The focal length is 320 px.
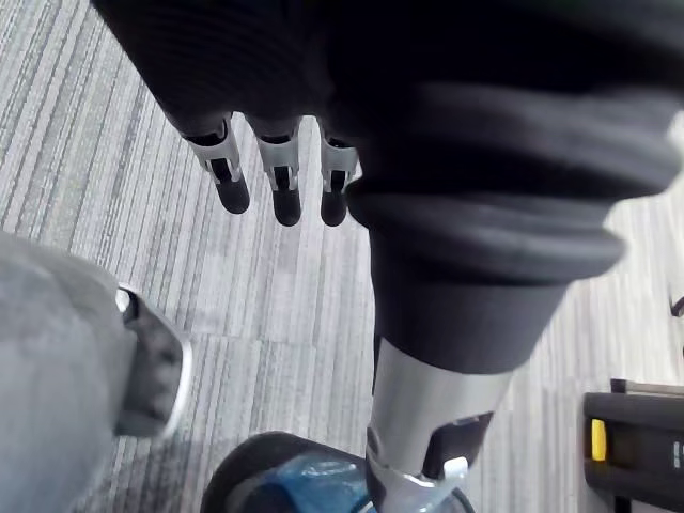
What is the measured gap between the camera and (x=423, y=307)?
6.1 centimetres

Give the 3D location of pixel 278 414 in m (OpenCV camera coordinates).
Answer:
(-0.099, 0.204, 0.453)

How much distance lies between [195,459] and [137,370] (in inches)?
11.68

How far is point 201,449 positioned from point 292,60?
0.460 m

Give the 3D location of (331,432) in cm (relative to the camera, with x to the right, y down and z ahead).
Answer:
(-2.7, 25.1, 49.6)

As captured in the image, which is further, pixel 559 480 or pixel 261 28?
pixel 559 480

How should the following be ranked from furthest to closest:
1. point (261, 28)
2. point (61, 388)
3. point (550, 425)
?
point (550, 425), point (61, 388), point (261, 28)

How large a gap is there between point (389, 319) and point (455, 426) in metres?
0.029

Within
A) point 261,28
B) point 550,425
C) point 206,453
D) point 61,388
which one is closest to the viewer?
point 261,28

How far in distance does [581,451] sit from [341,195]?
1.302 meters

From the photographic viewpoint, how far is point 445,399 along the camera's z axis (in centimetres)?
6.8

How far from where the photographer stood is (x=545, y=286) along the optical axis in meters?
0.060

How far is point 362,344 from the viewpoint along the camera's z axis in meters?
0.545

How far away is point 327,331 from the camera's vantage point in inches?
19.97

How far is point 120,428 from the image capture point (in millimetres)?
170

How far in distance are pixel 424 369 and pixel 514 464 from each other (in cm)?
94.6

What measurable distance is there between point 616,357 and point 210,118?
1600mm

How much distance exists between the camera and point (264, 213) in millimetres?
470

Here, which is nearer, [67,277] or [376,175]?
[376,175]

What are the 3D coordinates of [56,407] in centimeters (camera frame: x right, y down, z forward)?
(-11.5, 5.5, 12.7)

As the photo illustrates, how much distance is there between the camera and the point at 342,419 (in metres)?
0.508

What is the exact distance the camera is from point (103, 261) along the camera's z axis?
0.355 meters

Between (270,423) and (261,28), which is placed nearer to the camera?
(261,28)
